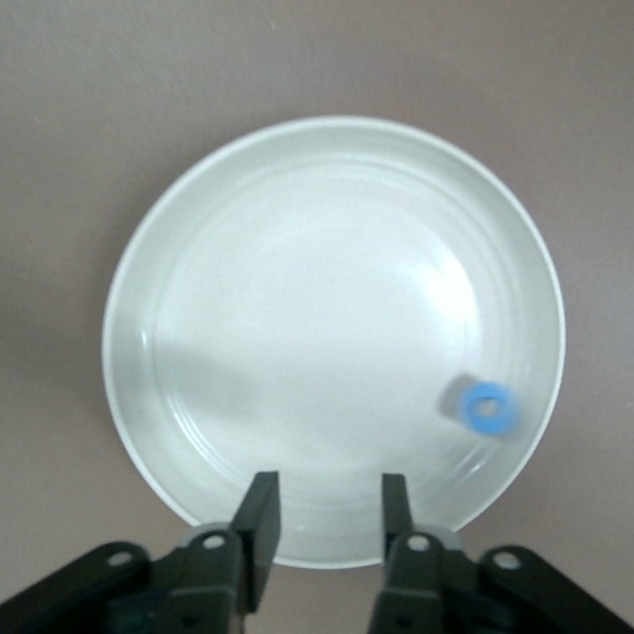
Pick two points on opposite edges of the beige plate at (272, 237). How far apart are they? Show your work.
Actual span ≈ 19.7 cm
Edge pixels: (127, 247), (541, 433)
Span in pixels = √((541 − 127)² + (433 − 247)²) = 454 px
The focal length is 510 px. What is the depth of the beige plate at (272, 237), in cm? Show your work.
Distance from the camera = focal length × actual span ÷ span in pixels = 510 × 19.7 ÷ 454 = 22.1 cm
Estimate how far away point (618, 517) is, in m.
0.283
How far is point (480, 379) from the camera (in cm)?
24.8
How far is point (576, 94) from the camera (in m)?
0.238
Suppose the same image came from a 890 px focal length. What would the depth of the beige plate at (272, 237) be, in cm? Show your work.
Distance from the camera = focal length × actual span ÷ span in pixels = 890 × 19.7 ÷ 454 = 38.6 cm
